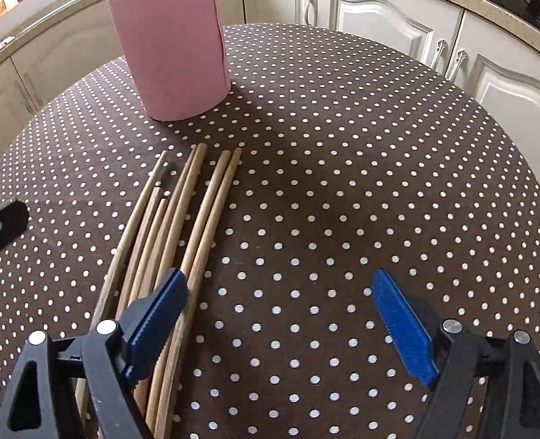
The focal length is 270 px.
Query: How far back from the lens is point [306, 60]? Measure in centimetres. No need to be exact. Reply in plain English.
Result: The camera is separated from point [306, 60] by 24 cm.
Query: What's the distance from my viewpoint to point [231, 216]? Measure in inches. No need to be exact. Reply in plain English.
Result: From the lens, point [231, 216] is about 6 in away.
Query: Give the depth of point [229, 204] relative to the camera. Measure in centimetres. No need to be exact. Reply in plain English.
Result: From the viewpoint of this photo, point [229, 204] is 16 cm away.
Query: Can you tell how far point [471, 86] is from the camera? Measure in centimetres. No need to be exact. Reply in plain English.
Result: Point [471, 86] is at a depth of 39 cm.
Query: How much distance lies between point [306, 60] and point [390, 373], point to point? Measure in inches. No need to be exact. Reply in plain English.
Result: Straight-line distance, point [306, 60] to point [390, 373]: 11 in.
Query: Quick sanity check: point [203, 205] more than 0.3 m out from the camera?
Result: Nope
